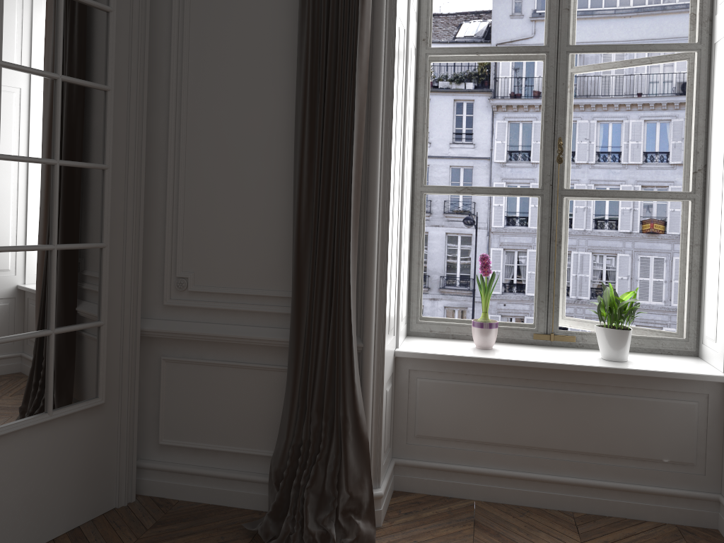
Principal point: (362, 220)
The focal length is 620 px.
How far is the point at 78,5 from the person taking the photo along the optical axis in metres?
2.52

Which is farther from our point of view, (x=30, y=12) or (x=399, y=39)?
(x=399, y=39)

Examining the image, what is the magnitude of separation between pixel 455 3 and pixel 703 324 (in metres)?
4.10

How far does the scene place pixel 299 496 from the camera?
255 centimetres

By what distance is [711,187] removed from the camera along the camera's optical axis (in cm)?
301

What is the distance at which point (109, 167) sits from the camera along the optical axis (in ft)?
8.73

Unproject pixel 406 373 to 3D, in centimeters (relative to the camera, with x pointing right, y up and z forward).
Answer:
(22, -75, 305)

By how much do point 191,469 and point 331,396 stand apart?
79cm

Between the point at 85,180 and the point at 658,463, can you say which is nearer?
the point at 85,180

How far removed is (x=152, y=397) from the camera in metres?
2.93

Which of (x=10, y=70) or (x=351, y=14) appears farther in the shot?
(x=351, y=14)

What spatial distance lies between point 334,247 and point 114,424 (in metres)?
1.25

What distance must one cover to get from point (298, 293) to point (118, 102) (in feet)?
3.72

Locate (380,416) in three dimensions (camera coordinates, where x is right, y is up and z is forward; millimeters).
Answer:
(78, -850, 2711)

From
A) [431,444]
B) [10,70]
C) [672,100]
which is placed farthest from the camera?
[672,100]

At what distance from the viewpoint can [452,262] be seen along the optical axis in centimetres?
614

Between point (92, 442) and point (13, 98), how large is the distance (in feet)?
4.74

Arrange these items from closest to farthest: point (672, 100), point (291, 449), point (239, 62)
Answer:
point (291, 449) → point (239, 62) → point (672, 100)

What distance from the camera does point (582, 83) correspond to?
233 inches

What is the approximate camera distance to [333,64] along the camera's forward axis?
267 centimetres

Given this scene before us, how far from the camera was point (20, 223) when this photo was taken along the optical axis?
233 cm

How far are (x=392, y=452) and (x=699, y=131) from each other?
7.15ft

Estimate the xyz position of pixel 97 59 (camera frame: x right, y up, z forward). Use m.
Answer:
(-1.10, 0.67, 2.61)
